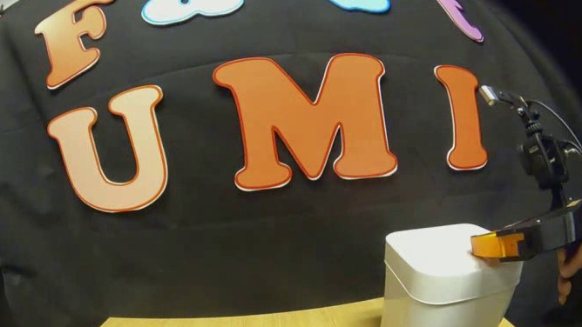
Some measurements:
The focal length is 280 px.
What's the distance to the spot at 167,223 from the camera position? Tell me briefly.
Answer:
The depth is 51.5 centimeters.
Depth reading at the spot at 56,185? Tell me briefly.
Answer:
Maybe 50.4 centimeters.
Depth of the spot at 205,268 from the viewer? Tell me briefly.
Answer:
It's roughly 52.9 centimeters from the lens.
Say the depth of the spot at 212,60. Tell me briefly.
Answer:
That's 51.6 centimeters.
